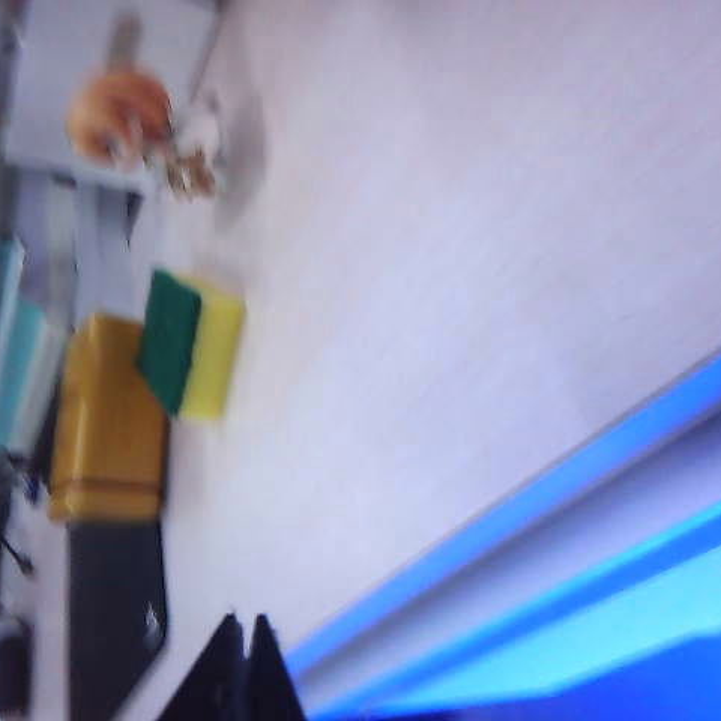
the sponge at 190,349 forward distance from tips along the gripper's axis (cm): 25.9
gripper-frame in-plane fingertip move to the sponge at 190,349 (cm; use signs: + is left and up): [6.1, -11.0]
